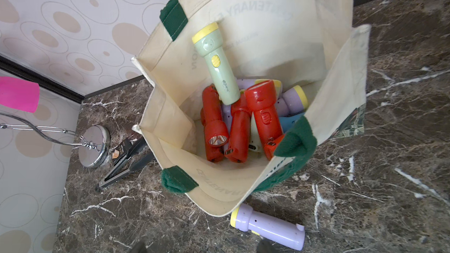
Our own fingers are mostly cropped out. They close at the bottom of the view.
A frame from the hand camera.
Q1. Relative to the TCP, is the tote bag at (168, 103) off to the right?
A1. No.

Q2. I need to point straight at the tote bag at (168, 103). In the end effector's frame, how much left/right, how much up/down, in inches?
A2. Left: 2.0 inches; up: 1.2 inches.

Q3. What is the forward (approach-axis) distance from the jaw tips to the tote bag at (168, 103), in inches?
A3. Around 7.9 inches.

